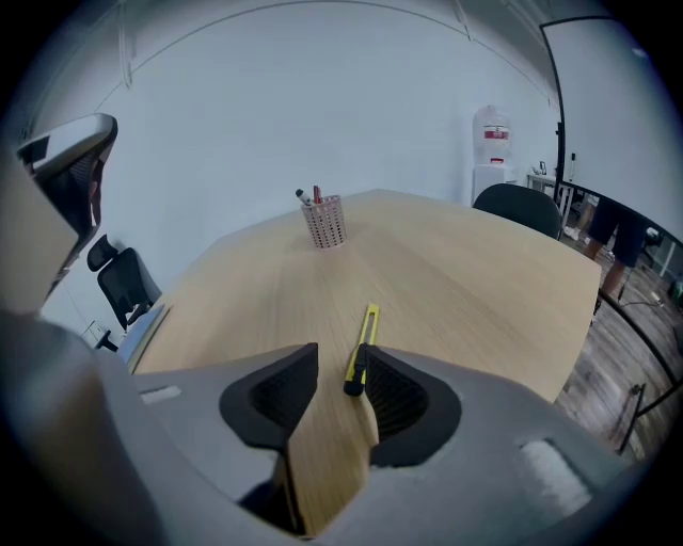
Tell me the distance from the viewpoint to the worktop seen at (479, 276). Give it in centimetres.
17.4 cm

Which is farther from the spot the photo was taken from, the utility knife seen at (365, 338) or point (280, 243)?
Point (280, 243)

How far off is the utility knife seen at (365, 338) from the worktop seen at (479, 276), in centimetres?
16.9 cm

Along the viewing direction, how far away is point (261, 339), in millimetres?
165 mm

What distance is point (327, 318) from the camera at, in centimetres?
17.8 cm

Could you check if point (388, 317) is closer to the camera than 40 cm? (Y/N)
Y

